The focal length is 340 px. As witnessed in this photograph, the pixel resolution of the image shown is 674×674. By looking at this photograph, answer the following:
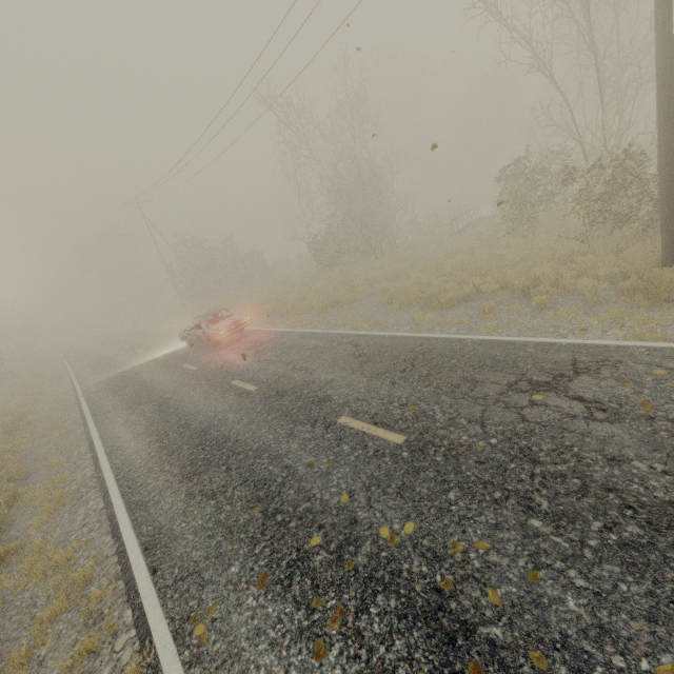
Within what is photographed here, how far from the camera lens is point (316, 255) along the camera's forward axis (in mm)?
24500

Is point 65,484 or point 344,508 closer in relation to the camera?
point 344,508

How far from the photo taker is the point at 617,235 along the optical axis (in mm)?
10117

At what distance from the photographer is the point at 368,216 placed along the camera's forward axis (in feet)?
70.4

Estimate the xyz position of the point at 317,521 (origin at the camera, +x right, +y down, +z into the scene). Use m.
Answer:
(-0.25, 2.38, 4.33)

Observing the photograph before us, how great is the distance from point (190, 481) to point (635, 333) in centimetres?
849

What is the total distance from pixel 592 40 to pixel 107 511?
17864mm

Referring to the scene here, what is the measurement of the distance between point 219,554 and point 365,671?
8.00 feet

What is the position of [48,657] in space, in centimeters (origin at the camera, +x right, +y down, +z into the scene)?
(-357, 397, 418)

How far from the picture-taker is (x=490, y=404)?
17.1 feet

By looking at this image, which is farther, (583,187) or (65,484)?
(583,187)

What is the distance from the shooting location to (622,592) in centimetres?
266

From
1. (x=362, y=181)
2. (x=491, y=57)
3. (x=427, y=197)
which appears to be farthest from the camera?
(x=491, y=57)

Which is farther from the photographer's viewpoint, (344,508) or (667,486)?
(344,508)

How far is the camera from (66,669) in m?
3.89

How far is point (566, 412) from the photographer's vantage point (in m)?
4.56

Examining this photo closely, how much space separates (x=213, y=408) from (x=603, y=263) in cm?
1102

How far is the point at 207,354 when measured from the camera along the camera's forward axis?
46.8ft

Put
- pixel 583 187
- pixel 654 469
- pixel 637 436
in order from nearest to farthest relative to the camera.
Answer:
pixel 654 469
pixel 637 436
pixel 583 187

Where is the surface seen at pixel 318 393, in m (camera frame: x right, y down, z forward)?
(-0.41, 1.26, 7.52)

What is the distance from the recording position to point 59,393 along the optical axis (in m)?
19.0
